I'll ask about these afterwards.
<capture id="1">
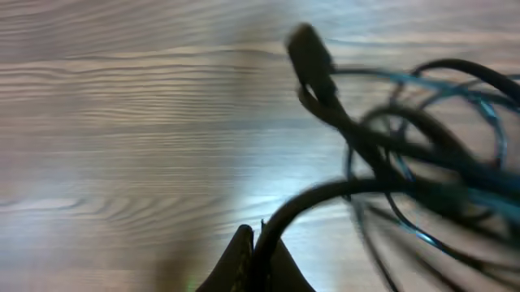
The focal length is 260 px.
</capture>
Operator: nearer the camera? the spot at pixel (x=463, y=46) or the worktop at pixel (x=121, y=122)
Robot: The spot at pixel (x=463, y=46).
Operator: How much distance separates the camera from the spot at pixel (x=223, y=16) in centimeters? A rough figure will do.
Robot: 23 centimeters.
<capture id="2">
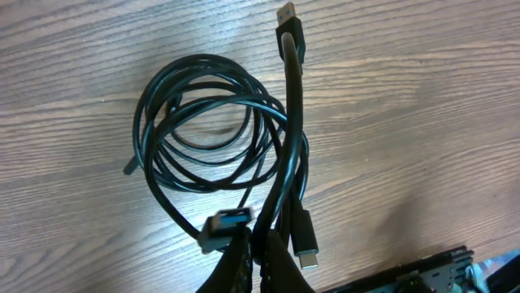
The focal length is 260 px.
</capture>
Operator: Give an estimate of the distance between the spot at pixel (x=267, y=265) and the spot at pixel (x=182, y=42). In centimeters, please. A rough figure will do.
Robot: 27 centimeters.
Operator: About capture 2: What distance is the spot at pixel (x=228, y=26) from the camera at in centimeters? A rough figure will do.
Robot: 28 centimeters.
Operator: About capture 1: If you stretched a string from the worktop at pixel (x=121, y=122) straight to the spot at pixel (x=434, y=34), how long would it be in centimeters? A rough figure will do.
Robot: 31 centimeters.
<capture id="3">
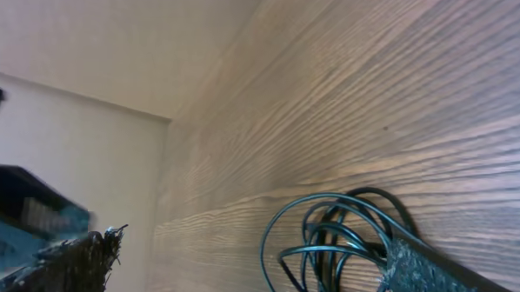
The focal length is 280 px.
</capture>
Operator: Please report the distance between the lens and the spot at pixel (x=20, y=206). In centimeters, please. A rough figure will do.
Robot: 20 centimeters.
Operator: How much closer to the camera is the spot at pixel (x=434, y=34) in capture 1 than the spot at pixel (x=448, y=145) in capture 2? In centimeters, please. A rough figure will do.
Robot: 19 centimeters.
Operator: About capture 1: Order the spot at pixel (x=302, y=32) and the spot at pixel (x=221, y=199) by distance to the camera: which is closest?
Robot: The spot at pixel (x=302, y=32).
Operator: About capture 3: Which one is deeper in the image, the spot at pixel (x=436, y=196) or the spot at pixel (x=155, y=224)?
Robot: The spot at pixel (x=155, y=224).
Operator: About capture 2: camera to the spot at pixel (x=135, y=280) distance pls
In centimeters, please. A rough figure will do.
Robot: 35 centimeters.
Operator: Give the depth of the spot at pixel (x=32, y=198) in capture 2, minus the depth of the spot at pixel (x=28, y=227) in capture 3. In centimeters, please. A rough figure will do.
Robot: 13 centimeters.
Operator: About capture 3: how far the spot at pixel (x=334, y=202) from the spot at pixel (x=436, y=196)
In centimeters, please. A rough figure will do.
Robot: 9 centimeters.
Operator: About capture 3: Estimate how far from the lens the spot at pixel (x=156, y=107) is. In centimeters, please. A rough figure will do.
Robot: 96 centimeters.
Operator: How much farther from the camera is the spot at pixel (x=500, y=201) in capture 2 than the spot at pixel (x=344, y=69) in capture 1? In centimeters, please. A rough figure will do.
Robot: 25 centimeters.
